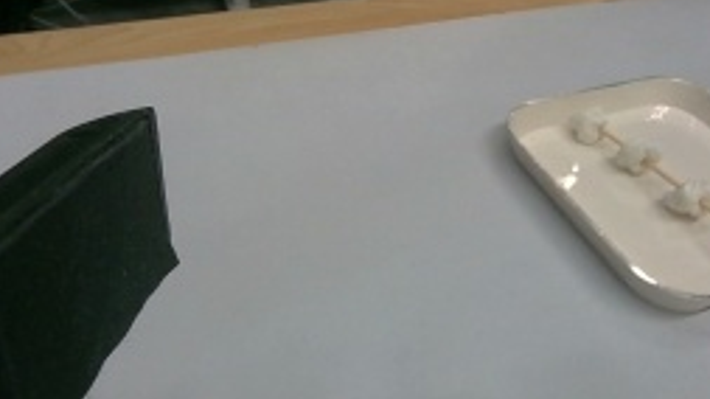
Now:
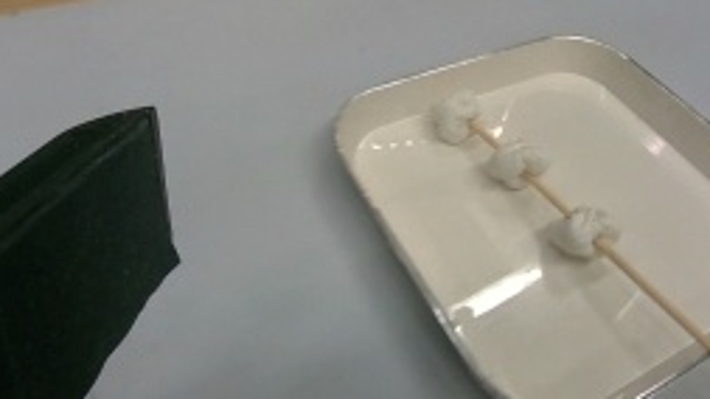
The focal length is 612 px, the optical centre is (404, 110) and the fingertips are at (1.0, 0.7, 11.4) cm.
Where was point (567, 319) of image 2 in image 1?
[681, 253]
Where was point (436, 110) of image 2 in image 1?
[575, 120]
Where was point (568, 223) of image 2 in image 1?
[680, 190]
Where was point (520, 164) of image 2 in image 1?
[642, 153]
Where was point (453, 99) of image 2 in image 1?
[588, 111]
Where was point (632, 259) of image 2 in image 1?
out of view
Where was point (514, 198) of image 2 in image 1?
[636, 180]
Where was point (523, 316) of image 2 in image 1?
[650, 247]
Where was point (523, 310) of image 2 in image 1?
[650, 244]
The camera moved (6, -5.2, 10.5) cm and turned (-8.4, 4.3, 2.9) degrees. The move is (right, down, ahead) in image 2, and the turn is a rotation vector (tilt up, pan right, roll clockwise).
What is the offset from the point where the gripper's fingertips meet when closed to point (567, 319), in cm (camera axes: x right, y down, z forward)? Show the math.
Same point in image 1: (681, 253)
Lens distortion: small
With the camera's turn undone = (681, 253) rotated by (8.4, -4.3, -2.9) degrees = (626, 146)
Shift in y = 146 - 319 = -173 px
Pixels from centre = 146 - 110 = 36 px
Depth = (focal length · move down - pixels from centre · move ahead) / shift = (612 · (-5.2) - 36 · 10.5) / (-173) = (-3182.4 - 378) / (-173) = -3560.4 / (-173) = 20.6 cm
Right of the camera = (x - centre x) · depth / focal length = (567 - 404) · 20.6 / 612 = 5.5 cm
Down from the camera = (y - centre y) · depth / focal length = (319 - 110) · 20.6 / 612 = 7.0 cm
Offset = (right, down, depth) - fingertips = (5.5, 7.0, 20.6) - (1.0, 0.7, 11.4) = (4.5, 6.3, 9.2) cm
If I closed now, would that point be between the fingertips? no
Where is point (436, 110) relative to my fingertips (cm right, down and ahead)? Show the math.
Same point in image 1: (575, 120)
Lens distortion: small
With the camera's turn undone = (575, 120) rotated by (8.4, -4.3, -2.9) degrees = (526, 23)
Shift in x = 526 - 436 = 90 px
Pixels from centre = 526 - 404 = 122 px
Depth = (focal length · move right - pixels from centre · move ahead) / shift = (612 · 6 - 122 · 10.5) / 90 = (3672 - 1281) / 90 = 2391 / 90 = 26.6 cm
Right of the camera = (x - centre x) · depth / focal length = (436 - 404) · 26.6 / 612 = 1.4 cm
Down from the camera = (y - centre y) · depth / focal length = (110 - 110) · 26.6 / 612 = 0.0 cm
Offset = (right, down, depth) - fingertips = (1.4, 0.0, 26.6) - (1.0, 0.7, 11.4) = (0.4, -0.7, 15.2) cm
If I closed now, would that point be between the fingertips? no
